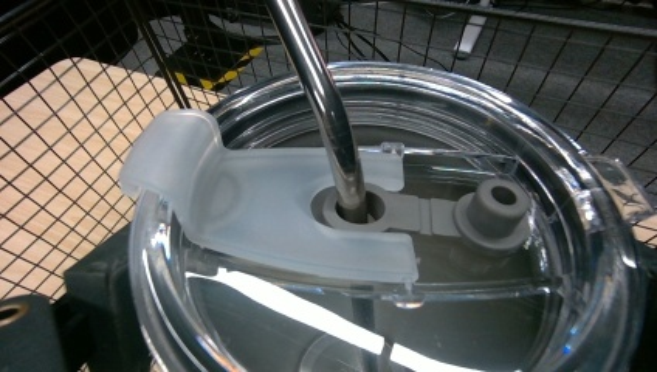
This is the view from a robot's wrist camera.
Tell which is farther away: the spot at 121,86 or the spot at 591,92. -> spot at 591,92
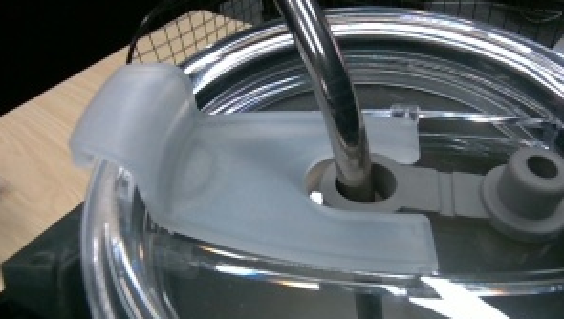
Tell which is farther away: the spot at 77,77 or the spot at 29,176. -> spot at 77,77
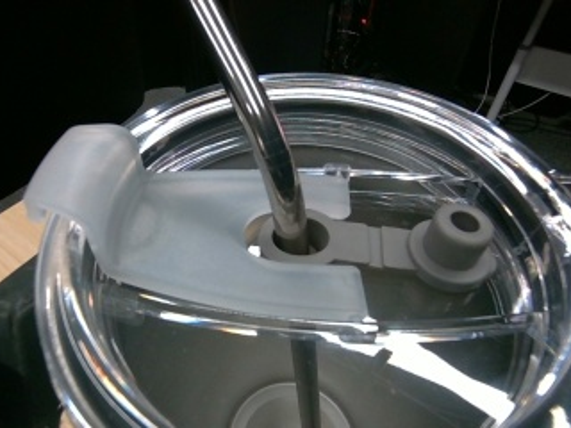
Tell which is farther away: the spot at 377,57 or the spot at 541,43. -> spot at 377,57
